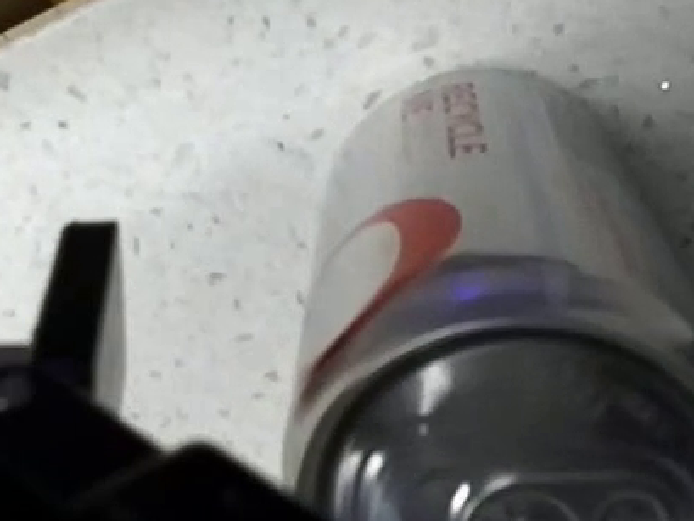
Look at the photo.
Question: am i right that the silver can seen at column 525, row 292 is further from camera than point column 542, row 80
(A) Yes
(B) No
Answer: B

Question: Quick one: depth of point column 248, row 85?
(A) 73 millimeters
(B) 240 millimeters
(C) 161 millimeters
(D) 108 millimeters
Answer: B

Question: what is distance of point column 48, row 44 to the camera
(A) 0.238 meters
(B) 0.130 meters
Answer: A

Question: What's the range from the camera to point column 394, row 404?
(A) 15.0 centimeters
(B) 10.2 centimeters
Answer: A

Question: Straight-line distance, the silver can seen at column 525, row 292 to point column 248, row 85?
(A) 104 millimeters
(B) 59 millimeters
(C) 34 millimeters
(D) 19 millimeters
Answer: A

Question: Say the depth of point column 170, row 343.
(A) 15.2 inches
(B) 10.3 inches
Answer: B

